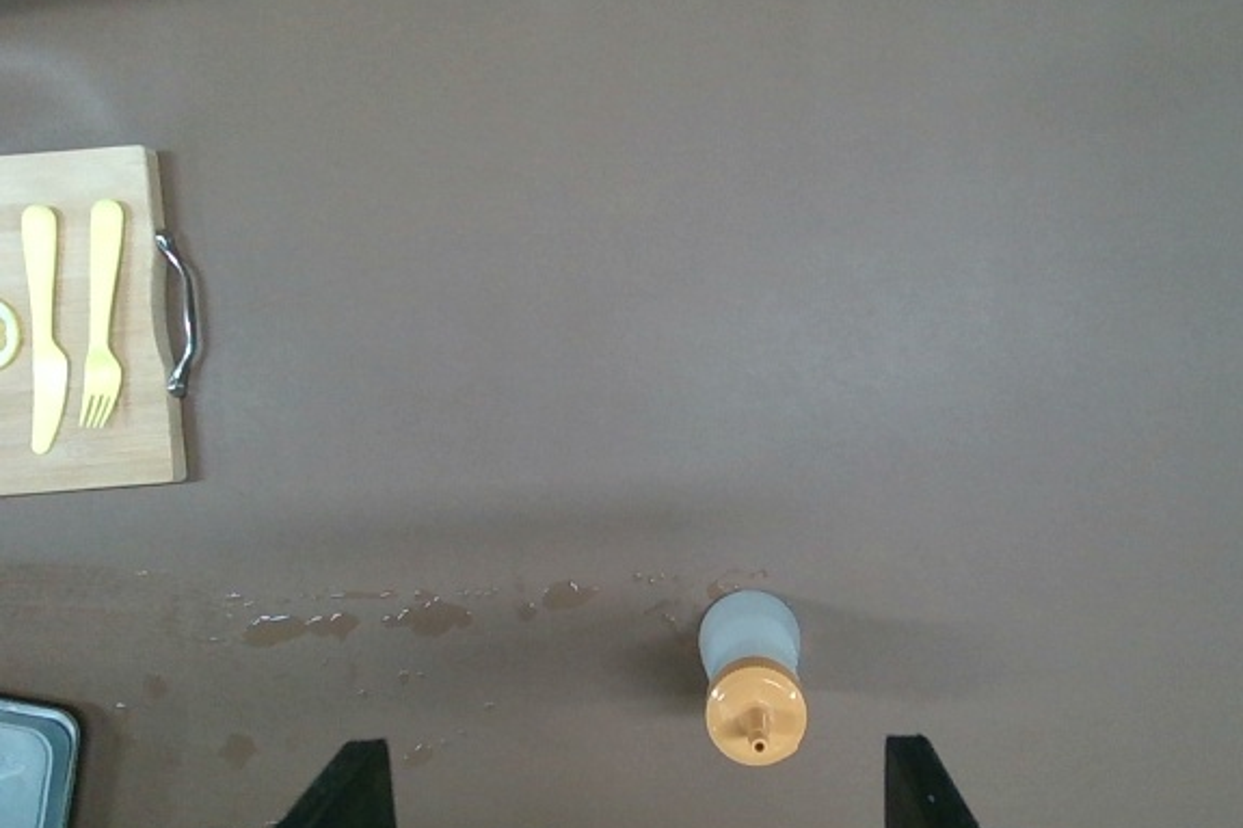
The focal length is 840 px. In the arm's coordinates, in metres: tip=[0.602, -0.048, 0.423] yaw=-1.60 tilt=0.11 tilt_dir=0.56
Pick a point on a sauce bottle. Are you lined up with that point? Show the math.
Sauce bottle: at (757, 684)
Spot straight below the gripper: (714, 515)
Offset right in the picture ≈ 0.026 m
Offset up in the picture ≈ -0.072 m
Picture right, in the arm's axes = (cos(yaw), sin(yaw)) = (cos(-1.60), sin(-1.60)) = (-0.029, -1.000)
Picture up, in the arm's axes = (-sin(yaw), cos(yaw)) = (1.000, -0.029)
Move = offset right × picture right + offset up × picture up = 0.026 × (-0.029, -1.000) + (-0.072) × (1.000, -0.029) = (-0.073, -0.024) m
Target = tip + move = (0.602, -0.048) + (-0.073, -0.024) = (0.529, -0.072) m
Length of the move = √((-0.073)² + (-0.024)²) = 0.077 m
Lined up (within 0.02 m)? 0.077 ≥ 0.02, so no
